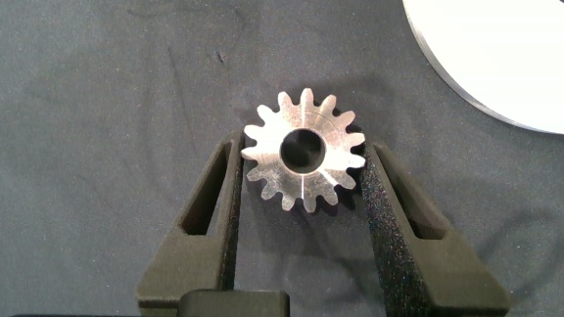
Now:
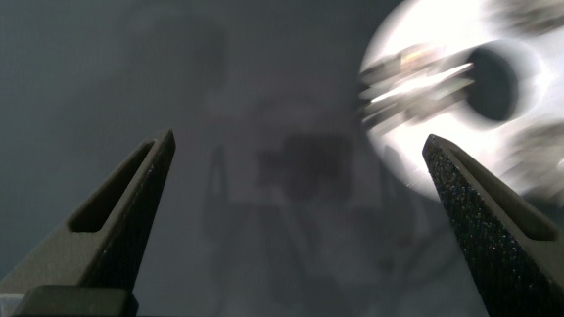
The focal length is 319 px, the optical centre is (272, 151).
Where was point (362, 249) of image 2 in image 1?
hidden
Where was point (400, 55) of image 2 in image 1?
out of view
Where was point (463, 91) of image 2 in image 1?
out of view
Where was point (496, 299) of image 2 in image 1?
on the gripper
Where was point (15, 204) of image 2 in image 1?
out of view
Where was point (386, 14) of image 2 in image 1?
out of view
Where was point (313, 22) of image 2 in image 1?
out of view
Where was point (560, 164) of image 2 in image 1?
out of view
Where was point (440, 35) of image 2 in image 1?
out of view
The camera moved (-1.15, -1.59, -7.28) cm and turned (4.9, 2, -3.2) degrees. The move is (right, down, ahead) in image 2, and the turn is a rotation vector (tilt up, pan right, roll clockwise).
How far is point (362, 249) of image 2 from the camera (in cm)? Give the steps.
Match in image 1: hidden, so can't triangulate
Estimated depth ≈ 20.5 cm
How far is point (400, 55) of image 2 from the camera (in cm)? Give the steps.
Match in image 1: out of view, so can't triangulate
Estimated depth ≈ 19.8 cm
